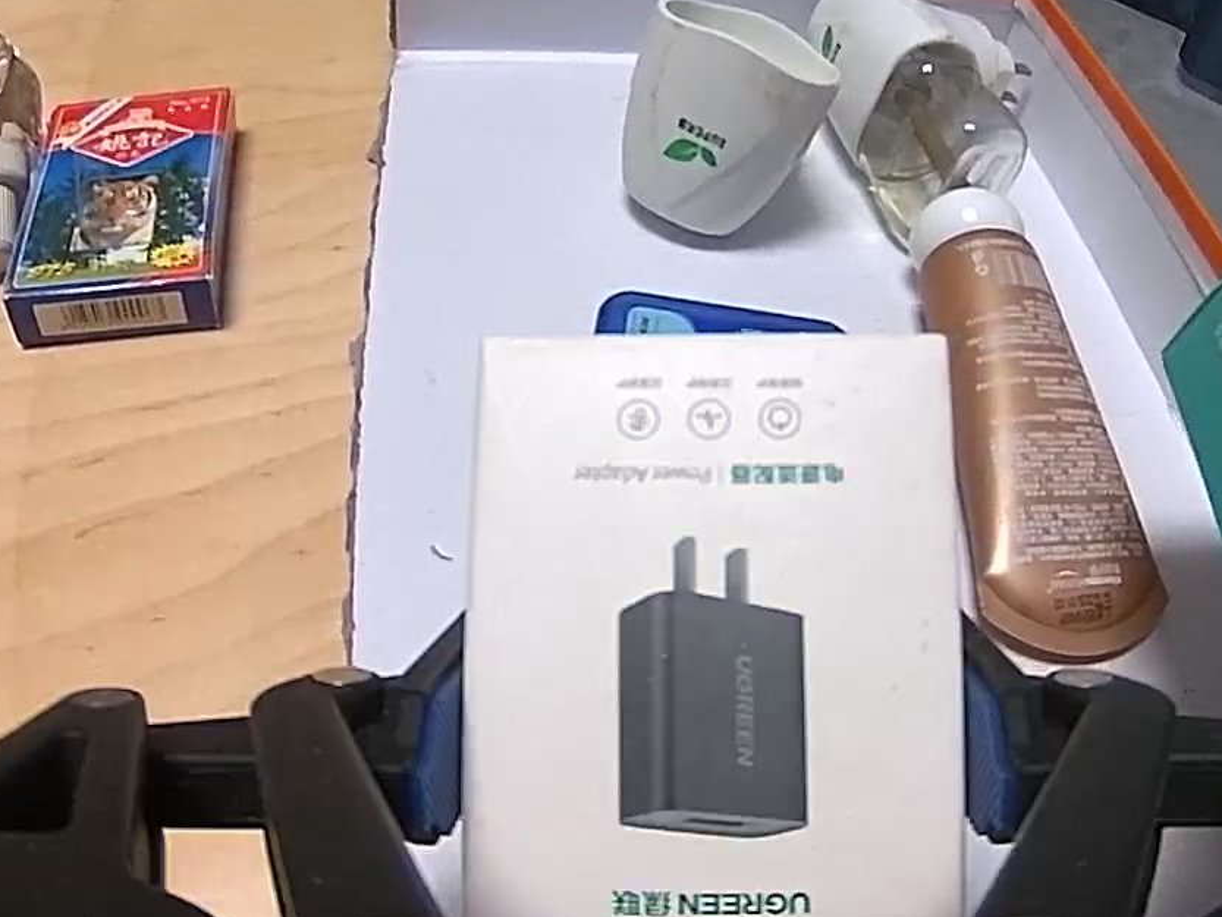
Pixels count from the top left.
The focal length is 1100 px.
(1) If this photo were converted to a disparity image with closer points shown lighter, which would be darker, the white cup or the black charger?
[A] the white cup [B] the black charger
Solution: A
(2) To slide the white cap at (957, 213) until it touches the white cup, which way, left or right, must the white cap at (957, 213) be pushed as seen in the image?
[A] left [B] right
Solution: A
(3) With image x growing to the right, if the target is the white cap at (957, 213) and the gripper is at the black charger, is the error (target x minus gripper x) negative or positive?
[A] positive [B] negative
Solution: A
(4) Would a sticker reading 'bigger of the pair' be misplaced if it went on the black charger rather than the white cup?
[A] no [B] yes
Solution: B
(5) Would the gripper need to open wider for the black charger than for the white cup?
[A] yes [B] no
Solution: B
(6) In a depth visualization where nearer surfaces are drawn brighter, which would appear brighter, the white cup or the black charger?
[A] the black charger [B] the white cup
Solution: A
